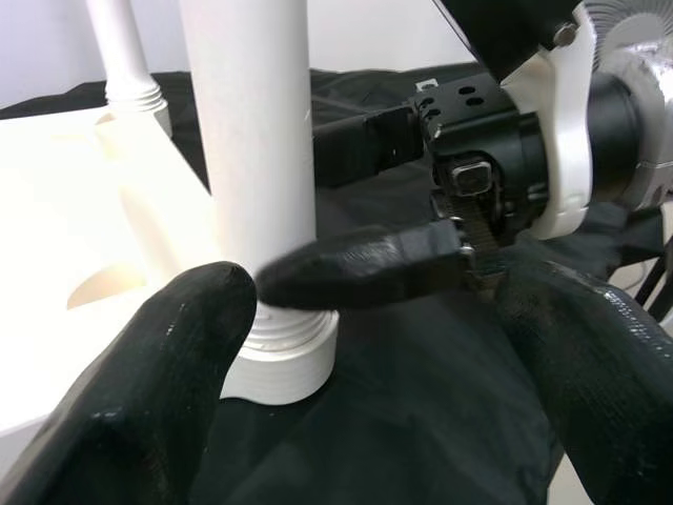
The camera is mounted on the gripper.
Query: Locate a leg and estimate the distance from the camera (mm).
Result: (252, 159), 137 mm
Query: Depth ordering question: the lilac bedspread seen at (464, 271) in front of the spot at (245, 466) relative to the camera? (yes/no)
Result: no lilac bedspread in view
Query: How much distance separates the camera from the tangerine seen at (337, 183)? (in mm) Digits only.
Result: can't see any tangerine
